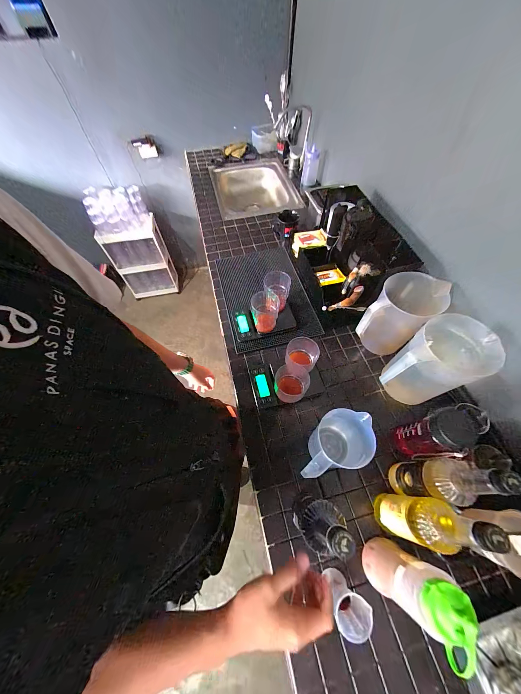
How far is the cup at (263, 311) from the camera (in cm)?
69.0
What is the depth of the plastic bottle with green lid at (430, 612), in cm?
38.5
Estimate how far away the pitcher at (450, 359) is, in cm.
56.4
